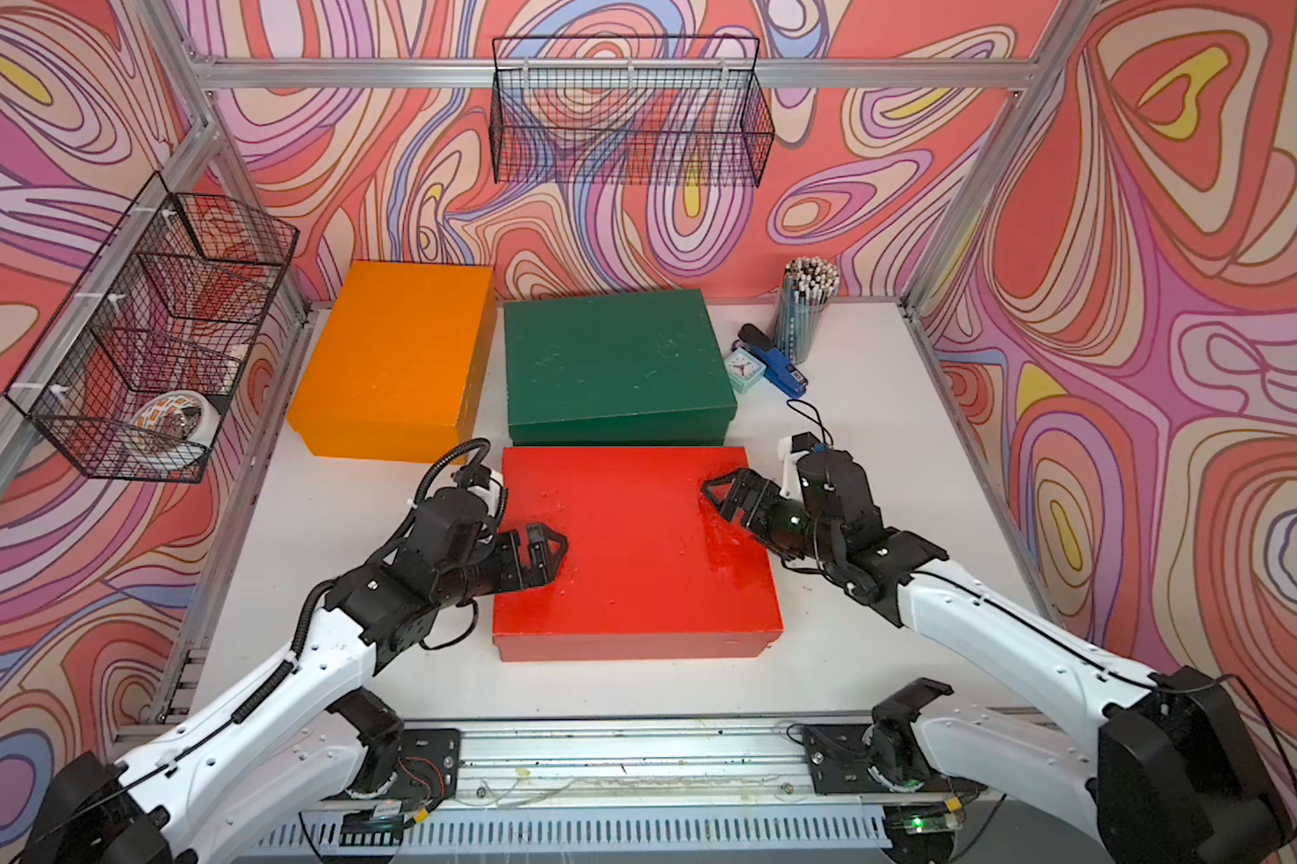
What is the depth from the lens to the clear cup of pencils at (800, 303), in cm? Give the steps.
True span ≈ 16.9 cm
Edges: (780, 350), (820, 256)
Span in the image = √((820 − 780)² + (350 − 256)²) = 102 px
Focal length ≈ 640 px
Depth = focal length × true span / span in the image = 640 × 16.9 / 102 = 106.0 cm
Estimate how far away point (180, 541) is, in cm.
90.6
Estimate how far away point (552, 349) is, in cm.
100.1
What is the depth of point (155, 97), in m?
0.86
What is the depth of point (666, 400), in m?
0.95
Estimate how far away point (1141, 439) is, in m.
0.77
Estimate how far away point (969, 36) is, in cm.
90.0
